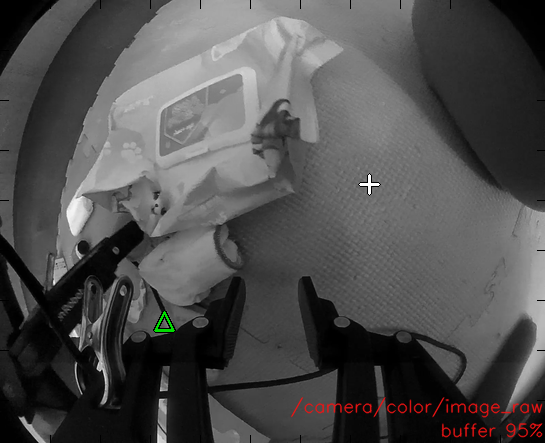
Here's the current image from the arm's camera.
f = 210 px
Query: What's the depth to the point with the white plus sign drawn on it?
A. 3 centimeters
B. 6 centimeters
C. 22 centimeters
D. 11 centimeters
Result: D
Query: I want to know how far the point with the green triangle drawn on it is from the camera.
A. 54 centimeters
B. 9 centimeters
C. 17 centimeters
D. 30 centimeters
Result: C
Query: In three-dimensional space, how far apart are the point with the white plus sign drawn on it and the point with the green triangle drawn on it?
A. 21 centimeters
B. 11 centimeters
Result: A
